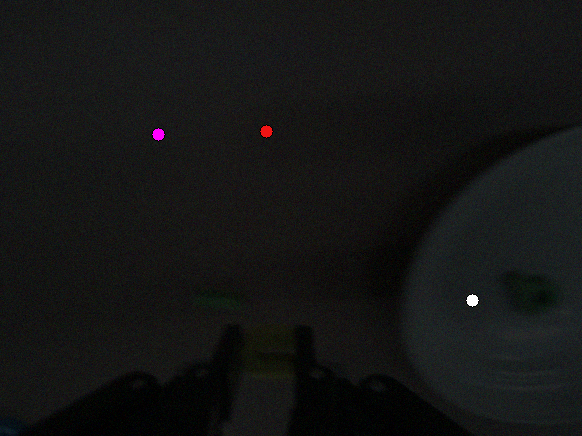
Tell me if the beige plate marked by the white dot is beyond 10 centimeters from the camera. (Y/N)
Y
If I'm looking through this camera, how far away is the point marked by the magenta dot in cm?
19.5 centimeters
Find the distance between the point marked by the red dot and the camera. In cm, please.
19.3 centimeters
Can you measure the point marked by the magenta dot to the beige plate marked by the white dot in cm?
21.5 centimeters
